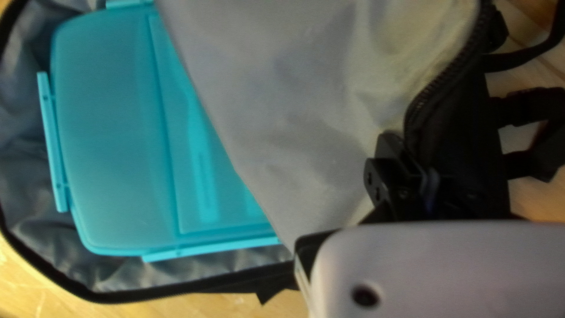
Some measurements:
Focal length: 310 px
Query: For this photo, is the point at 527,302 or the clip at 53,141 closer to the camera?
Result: The point at 527,302
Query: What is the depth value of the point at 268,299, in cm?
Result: About 30.3 cm
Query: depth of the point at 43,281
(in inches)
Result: About 13.0 in
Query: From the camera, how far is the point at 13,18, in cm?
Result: About 22.6 cm
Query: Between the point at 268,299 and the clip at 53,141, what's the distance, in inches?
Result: About 9.2 in
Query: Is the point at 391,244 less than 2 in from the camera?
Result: No
